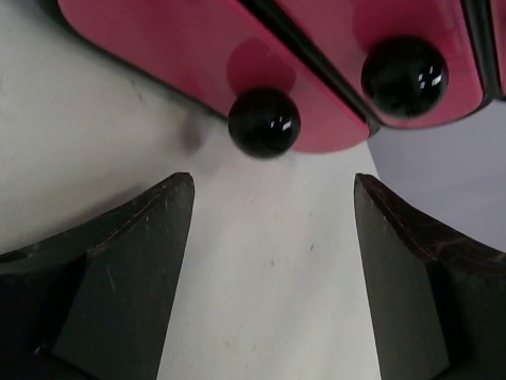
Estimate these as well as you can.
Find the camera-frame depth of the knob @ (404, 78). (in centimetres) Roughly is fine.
14 centimetres.
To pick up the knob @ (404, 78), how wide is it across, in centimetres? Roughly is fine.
3 centimetres.
